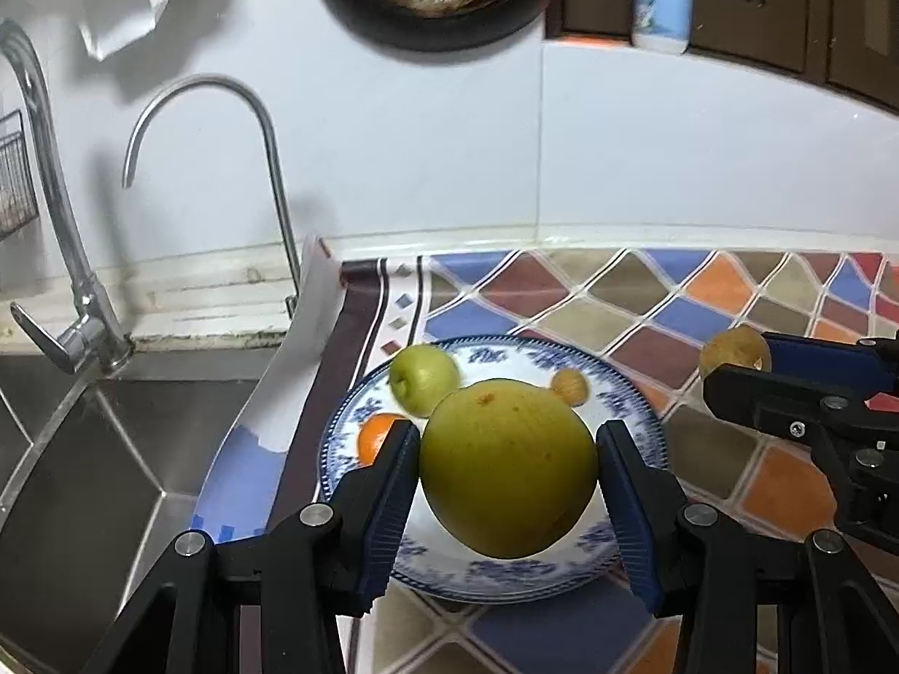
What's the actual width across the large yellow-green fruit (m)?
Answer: about 0.045 m
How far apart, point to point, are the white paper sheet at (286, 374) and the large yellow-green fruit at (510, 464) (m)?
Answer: about 0.271 m
